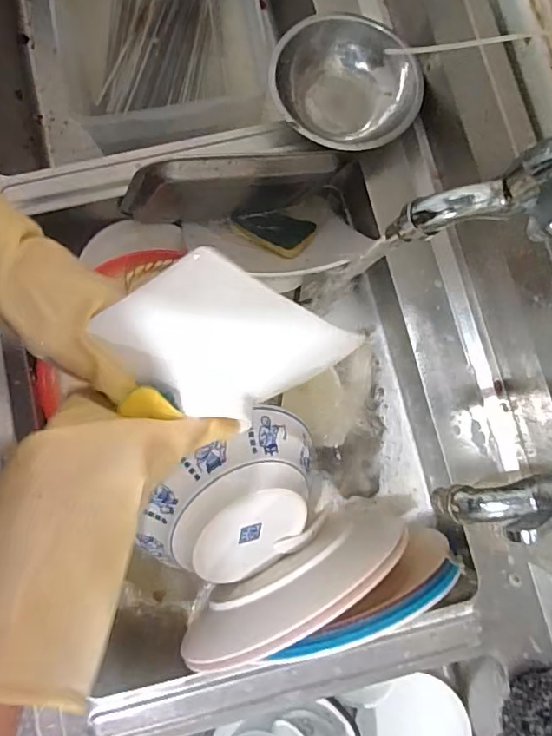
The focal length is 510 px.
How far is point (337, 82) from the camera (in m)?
0.547
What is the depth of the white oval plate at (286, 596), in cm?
53.2
